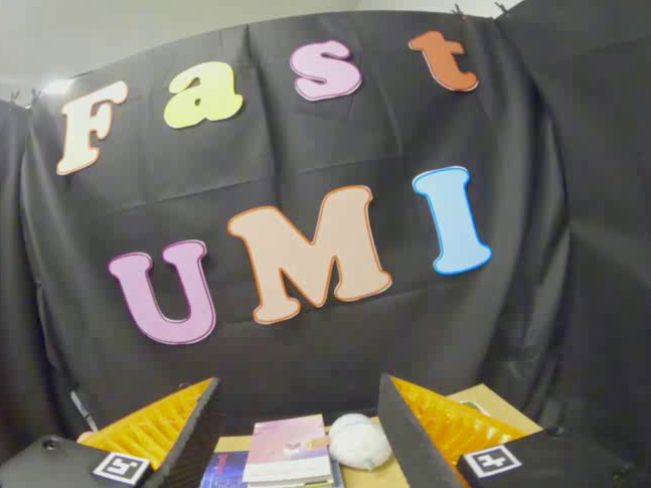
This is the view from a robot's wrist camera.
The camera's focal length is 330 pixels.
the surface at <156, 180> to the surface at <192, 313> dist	16.6 inches.
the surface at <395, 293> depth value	31.9 inches.
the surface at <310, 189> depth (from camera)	31.4 inches.
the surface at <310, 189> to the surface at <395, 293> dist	14.3 inches.
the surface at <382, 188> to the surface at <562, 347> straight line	30.8 inches.
